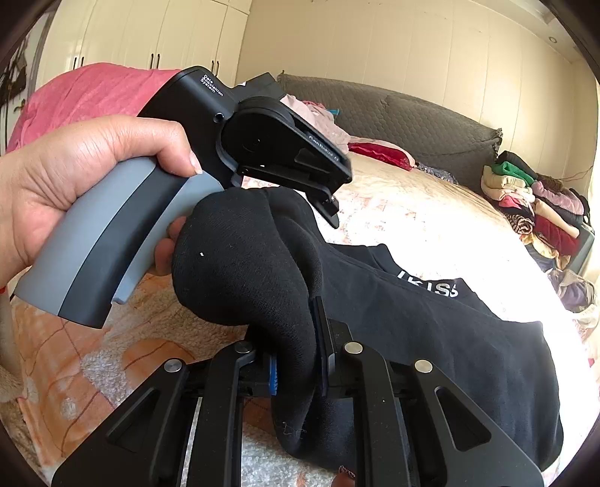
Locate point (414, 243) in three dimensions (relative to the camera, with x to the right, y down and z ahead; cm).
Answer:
(20.7, -0.3, 37.4)

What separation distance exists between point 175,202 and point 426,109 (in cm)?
209.2

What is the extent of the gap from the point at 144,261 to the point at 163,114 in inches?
2.69

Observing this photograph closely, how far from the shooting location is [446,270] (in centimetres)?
31.9

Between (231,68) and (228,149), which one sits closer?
(228,149)

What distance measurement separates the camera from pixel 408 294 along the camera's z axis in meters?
0.212

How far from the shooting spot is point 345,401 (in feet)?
0.367

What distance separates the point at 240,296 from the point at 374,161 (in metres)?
1.362

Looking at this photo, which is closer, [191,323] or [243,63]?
[191,323]

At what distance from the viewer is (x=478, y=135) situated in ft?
4.240

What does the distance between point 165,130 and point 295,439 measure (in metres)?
0.167

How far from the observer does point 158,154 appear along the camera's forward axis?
0.273ft

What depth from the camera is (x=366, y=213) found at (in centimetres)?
45.0

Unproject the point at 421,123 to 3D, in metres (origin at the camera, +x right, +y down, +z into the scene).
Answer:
(1.007, -0.997, 1.497)

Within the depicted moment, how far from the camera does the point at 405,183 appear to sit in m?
0.866

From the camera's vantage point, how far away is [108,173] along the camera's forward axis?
66mm

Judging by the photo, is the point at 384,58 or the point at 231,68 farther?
the point at 231,68

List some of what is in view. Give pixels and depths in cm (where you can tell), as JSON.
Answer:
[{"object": "red garment", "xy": [379, 151], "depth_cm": 134.2}, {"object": "lettered sock", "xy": [443, 299], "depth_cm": 21.7}, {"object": "grey headboard", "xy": [412, 116], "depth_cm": 151.5}, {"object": "pink cover", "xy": [93, 93]}]
